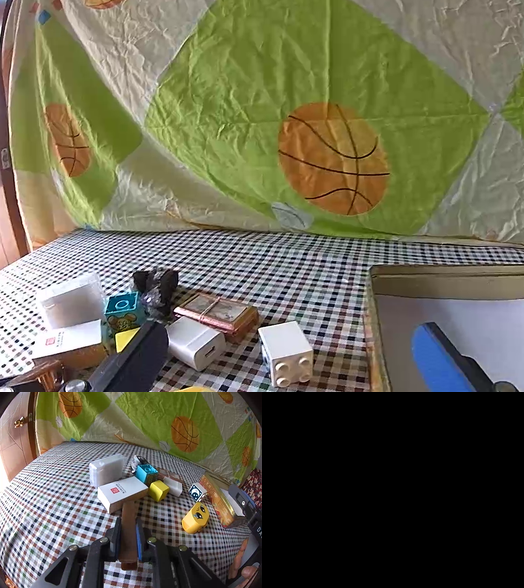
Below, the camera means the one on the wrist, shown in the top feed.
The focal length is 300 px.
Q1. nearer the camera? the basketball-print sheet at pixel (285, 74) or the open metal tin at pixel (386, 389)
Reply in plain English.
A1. The open metal tin is in front.

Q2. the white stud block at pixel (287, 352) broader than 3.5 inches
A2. No.

